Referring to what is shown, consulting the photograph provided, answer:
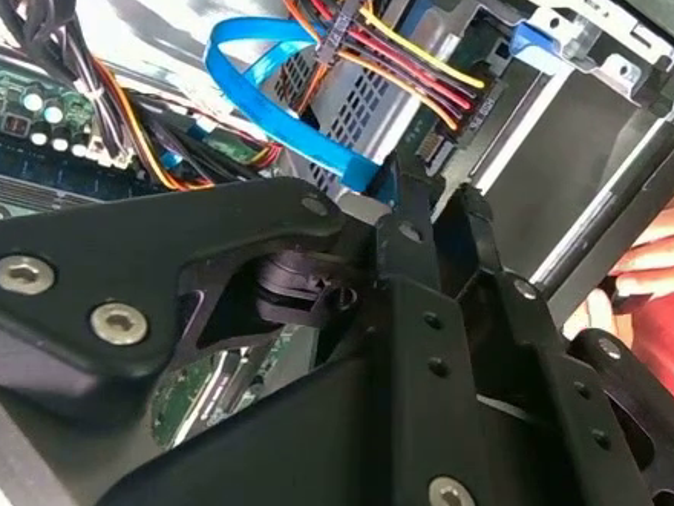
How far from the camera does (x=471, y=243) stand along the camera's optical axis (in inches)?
5.36

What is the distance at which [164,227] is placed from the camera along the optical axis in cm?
8.9

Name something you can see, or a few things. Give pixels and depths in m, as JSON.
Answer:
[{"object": "blue handle", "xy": [544, 36], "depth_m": 0.182}]

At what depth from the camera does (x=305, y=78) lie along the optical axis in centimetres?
26.4

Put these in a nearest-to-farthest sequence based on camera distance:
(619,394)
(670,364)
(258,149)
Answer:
(619,394)
(258,149)
(670,364)

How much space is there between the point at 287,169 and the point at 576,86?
13.2cm

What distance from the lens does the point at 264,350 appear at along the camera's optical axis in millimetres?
432

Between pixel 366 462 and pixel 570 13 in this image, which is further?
pixel 570 13

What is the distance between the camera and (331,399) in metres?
0.079

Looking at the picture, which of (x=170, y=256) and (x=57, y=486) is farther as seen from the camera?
(x=170, y=256)

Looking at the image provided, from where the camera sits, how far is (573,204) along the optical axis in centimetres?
22.8

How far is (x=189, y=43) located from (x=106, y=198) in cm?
8.8

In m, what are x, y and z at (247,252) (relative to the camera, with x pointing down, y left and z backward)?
(0.000, 0.014, -0.096)

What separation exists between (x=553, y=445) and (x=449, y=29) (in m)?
0.145

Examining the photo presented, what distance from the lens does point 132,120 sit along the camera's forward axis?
25.5cm

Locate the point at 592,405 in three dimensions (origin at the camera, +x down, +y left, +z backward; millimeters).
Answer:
(22, -37, -87)

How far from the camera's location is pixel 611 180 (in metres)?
0.213

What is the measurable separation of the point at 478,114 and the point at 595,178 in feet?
0.222
